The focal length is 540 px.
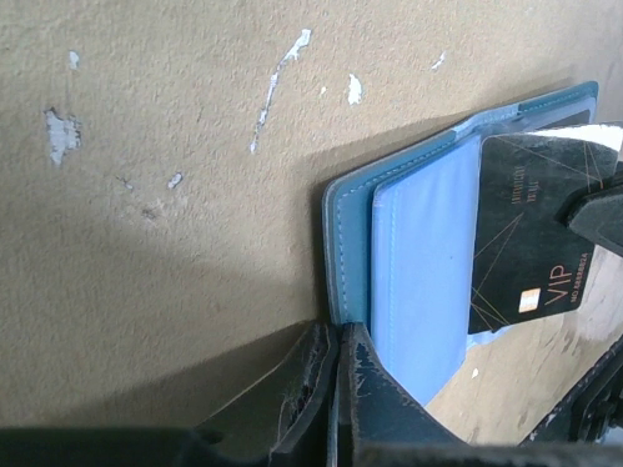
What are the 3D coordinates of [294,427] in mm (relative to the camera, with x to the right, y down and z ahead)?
(-2, 28, 78)

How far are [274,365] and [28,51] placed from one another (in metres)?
0.094

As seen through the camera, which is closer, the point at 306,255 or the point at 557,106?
the point at 306,255

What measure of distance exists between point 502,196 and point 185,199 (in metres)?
0.118

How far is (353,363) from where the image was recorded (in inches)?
4.22

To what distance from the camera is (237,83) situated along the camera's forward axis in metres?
0.114

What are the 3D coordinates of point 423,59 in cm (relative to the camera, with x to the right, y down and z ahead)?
(3.3, -5.0, 15.3)

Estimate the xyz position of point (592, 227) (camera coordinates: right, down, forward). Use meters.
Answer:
(0.108, -0.002, 0.195)

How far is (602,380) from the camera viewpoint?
1.383 feet

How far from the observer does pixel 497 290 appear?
0.667 ft

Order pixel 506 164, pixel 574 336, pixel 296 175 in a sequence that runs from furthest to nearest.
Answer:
pixel 574 336 > pixel 506 164 > pixel 296 175

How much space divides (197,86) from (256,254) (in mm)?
42

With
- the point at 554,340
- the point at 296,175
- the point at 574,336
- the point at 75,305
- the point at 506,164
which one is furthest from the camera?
the point at 574,336

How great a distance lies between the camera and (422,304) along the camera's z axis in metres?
0.170

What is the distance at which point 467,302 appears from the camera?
0.197 metres

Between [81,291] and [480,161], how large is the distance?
12.6 centimetres

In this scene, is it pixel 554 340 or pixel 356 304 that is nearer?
pixel 356 304

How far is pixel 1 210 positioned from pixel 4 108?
16 mm

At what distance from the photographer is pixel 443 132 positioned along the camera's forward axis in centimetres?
16.5

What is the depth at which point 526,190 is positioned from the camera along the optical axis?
0.613ft

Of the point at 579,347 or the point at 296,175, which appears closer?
the point at 296,175

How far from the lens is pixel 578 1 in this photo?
8.28 inches

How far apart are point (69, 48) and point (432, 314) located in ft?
0.428
